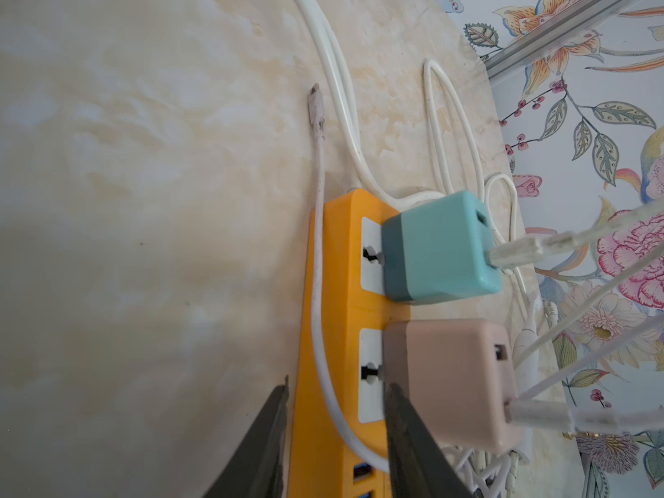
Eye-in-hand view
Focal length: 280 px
**What's the depth to the spot at pixel (561, 171)?
A: 0.53 metres
B: 0.32 metres
C: 1.44 metres
D: 0.87 metres**
A

**please estimate depth for the strip @ (345, 206)
A: 0.28 metres
B: 0.14 metres
C: 0.57 metres**
B

**Compared with the spot at pixel (432, 391), is the spot at pixel (601, 199) farther from the camera?
A: No
B: Yes**
B

**So how far away from us is the spot at pixel (429, 322) in this picture?
A: 0.12 metres
B: 0.03 metres
C: 0.06 metres
D: 0.01 metres**
A

**How much distance separates the camera from the spot at pixel (72, 281)?
A: 0.18 metres
B: 0.08 metres**
B

